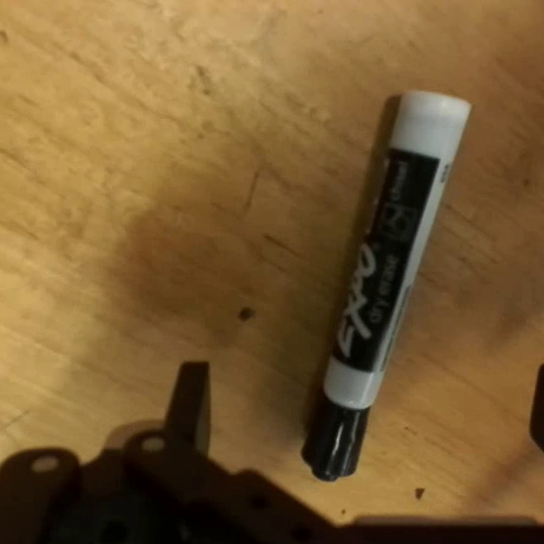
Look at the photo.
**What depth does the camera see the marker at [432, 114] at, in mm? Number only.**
158

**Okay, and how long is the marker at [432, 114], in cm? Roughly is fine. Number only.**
12

